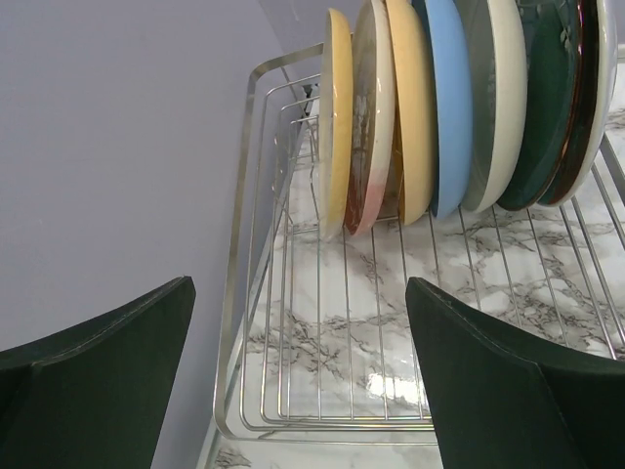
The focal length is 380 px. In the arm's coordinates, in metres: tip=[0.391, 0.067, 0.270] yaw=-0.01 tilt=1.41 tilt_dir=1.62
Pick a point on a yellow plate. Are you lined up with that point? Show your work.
Yellow plate: pixel (415, 126)
Going straight down, the gripper lands at: (397, 386)
Error right in the picture ≈ 0.055 m
Error up in the picture ≈ 0.140 m
Picture right, in the arm's axes = (cos(yaw), sin(yaw)) = (cos(-0.01), sin(-0.01)) = (1.000, -0.010)
Picture up, in the arm's axes = (-sin(yaw), cos(yaw)) = (0.010, 1.000)
Move = error right × picture right + error up × picture up = 0.055 × (1.000, -0.010) + 0.140 × (0.010, 1.000) = (0.056, 0.139) m
Target = tip + move = (0.391, 0.067) + (0.056, 0.139) = (0.447, 0.206) m
Distance to move = √(0.056² + 0.139²) = 0.150 m
Lined up (within 0.02 m)? 0.150 ≥ 0.02, so no
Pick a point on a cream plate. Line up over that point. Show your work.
Cream plate: pixel (374, 80)
Going straight down, the gripper lands at: (397, 386)
Error right in the picture ≈ 0.033 m, ignoring height (the point only appears left of the landing spot because of the viewpoint)
Error up in the picture ≈ 0.168 m
Picture right, in the arm's axes = (cos(yaw), sin(yaw)) = (cos(-0.01), sin(-0.01)) = (1.000, -0.010)
Picture up, in the arm's axes = (-sin(yaw), cos(yaw)) = (0.010, 1.000)
Move = error right × picture right + error up × picture up = 0.033 × (1.000, -0.010) + 0.168 × (0.010, 1.000) = (0.035, 0.168) m
Target = tip + move = (0.391, 0.067) + (0.035, 0.168) = (0.426, 0.235) m
Distance to move = √(0.035² + 0.168²) = 0.172 m
Lined up to begin with (within 0.02 m)? 0.172 ≥ 0.02, so no
